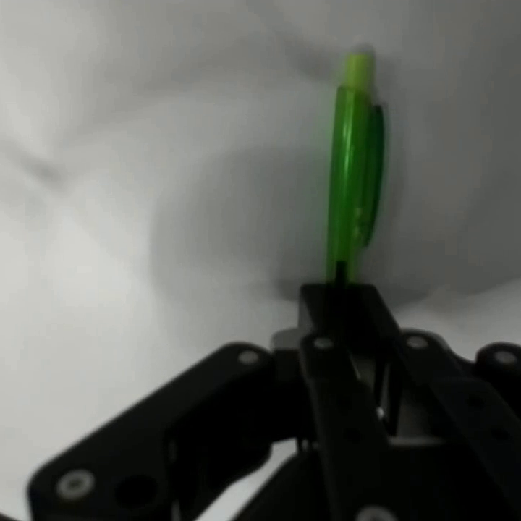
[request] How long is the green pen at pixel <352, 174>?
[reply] about 6.8 cm
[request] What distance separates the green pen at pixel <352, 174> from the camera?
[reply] about 15.6 cm
